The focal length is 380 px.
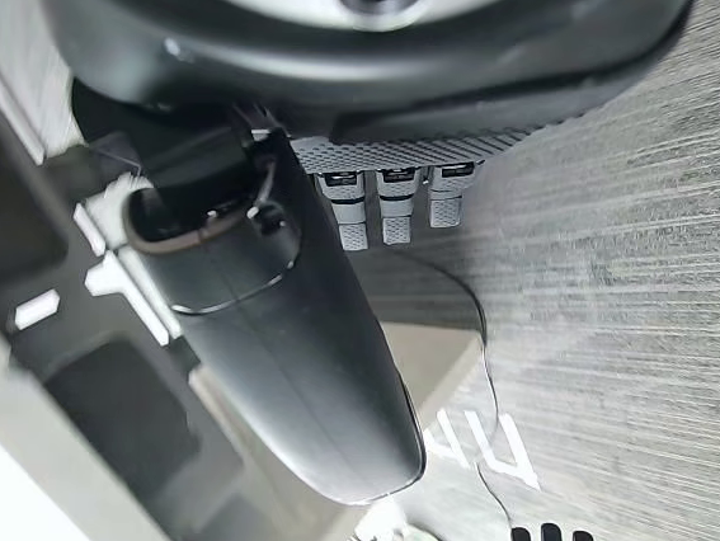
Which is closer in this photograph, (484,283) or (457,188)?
(457,188)

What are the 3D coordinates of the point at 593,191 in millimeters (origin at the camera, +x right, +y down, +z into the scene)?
(355, -121, 601)

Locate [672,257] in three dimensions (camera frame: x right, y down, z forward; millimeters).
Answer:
(455, -19, 575)

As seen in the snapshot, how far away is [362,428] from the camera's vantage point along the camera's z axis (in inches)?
2.89

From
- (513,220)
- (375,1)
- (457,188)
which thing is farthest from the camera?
(513,220)

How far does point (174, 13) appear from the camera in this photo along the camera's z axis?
4.0 cm

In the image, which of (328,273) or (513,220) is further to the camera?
(513,220)

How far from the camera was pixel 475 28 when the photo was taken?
4.5 centimetres

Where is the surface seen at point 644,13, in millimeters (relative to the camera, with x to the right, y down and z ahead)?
(33, -29, 45)

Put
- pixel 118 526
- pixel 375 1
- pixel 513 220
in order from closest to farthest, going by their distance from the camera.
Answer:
pixel 375 1, pixel 118 526, pixel 513 220

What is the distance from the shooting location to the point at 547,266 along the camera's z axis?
2.347 feet

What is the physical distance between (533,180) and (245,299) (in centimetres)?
68.6

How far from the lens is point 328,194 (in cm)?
15.3

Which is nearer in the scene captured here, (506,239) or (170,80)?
(170,80)

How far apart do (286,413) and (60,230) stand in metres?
0.515

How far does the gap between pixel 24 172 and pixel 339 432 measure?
21.23 inches

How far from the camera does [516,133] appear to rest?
0.063 metres

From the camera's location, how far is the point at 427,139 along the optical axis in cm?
6.4

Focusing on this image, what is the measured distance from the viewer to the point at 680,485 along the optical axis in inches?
29.81

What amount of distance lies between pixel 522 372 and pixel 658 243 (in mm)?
422

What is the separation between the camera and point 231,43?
43 millimetres

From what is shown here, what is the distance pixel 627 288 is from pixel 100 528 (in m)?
0.788

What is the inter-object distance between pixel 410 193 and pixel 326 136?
103 mm
